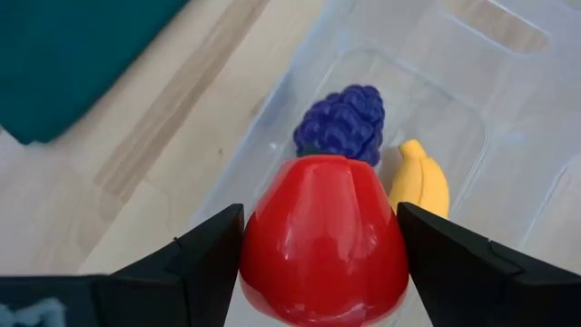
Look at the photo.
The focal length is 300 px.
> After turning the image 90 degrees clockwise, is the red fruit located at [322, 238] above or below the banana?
above
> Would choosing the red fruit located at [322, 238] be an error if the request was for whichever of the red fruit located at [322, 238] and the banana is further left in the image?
no
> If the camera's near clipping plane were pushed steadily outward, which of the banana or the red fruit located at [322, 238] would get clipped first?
the red fruit
